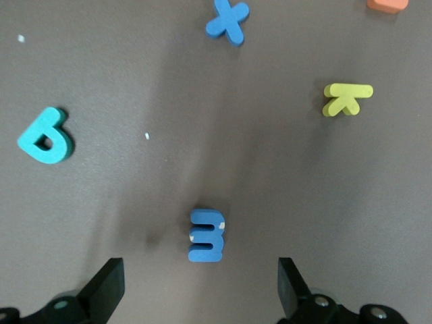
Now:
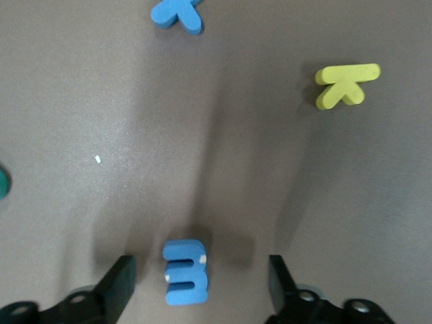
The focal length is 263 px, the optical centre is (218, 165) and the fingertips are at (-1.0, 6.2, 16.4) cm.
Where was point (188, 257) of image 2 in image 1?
[211, 223]
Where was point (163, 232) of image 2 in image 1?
[191, 201]
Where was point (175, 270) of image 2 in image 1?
[199, 232]
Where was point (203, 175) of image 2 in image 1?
[229, 159]
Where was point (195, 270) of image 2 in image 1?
[214, 234]
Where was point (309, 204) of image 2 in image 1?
[309, 191]
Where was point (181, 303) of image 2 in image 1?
[200, 260]
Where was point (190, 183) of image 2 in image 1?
[217, 164]
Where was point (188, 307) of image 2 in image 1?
[206, 264]
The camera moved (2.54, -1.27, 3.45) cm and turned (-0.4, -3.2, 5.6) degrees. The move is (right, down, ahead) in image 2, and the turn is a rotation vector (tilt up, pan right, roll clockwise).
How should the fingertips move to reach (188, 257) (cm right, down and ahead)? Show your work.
In image 1: (211, 223)
Lens distortion: small
Without the rotation = (211, 223) rotated by (0.4, 3.2, -5.6) degrees = (231, 221)
Parallax in x = 231 − 188 = 43 px
Pixels from centre = 231 − 218 = 13 px
Depth = (focal length × move right − pixels from centre × move ahead) ÷ parallax = (263 × 2.54 − 13 × 3.45) ÷ 43 = (668.02 − 44.85) ÷ 43 = 623.17 ÷ 43 = 14.5 cm
Right of the camera = (x − centre x) × depth ÷ focal length = (188 − 218) × 14.5 ÷ 263 = -1.7 cm
Down from the camera = (y − centre y) × depth ÷ focal length = (257 − 165) × 14.5 ÷ 263 = 5.1 cm
Offset = (right, down, depth) − fingertips = (-1.7, 5.1, 14.5) − (-1.0, 6.2, 16.4) = (-0.7, -1.1, -1.9) cm
Is that point where the fingertips would close? maybe
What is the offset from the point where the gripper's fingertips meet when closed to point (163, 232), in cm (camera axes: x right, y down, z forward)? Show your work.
In image 1: (191, 201)
Lens distortion: small
Without the rotation = (191, 201) rotated by (0.4, 3.2, -5.6) degrees = (209, 201)
Parallax in x = 209 − 163 = 46 px
Pixels from centre = 209 − 218 = -9 px
Depth = (focal length × move right − pixels from centre × move ahead) ÷ parallax = (263 × 2.54 − (-9) × 3.45) ÷ 46 = (668.02 − (-31.05)) ÷ 46 = 699.07 ÷ 46 = 15.2 cm
Right of the camera = (x − centre x) × depth ÷ focal length = (163 − 218) × 15.2 ÷ 263 = -3.2 cm
Down from the camera = (y − centre y) × depth ÷ focal length = (232 − 165) × 15.2 ÷ 263 = 3.9 cm
Offset = (right, down, depth) − fingertips = (-3.2, 3.9, 15.2) − (-1.0, 6.2, 16.4) = (-2.2, -2.3, -1.2) cm
Is that point where the fingertips would close? no
